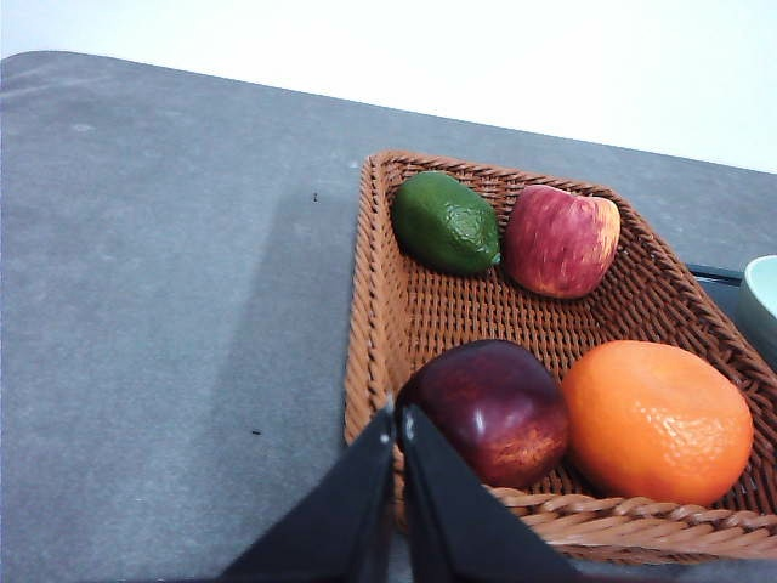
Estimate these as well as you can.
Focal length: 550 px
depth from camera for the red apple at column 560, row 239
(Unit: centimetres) The camera is 33.4 cm from the red apple at column 560, row 239.
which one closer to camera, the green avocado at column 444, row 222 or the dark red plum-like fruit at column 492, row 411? I'd say the dark red plum-like fruit.
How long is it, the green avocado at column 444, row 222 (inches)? My estimate is 3.2 in.
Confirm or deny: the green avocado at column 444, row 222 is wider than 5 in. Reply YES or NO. NO.
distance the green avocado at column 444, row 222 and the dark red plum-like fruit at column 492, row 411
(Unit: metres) They're about 0.170 m apart.
